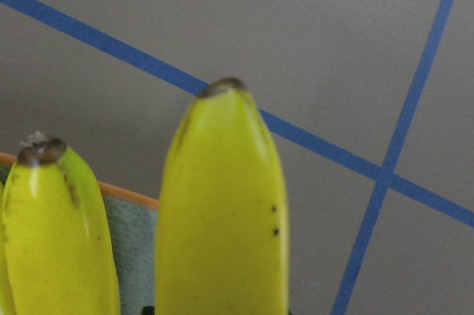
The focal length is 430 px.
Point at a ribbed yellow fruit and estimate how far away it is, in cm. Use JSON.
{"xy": [223, 212], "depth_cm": 11.0}
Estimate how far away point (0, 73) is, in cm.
23.6
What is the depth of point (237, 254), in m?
0.11
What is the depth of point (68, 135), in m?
0.24
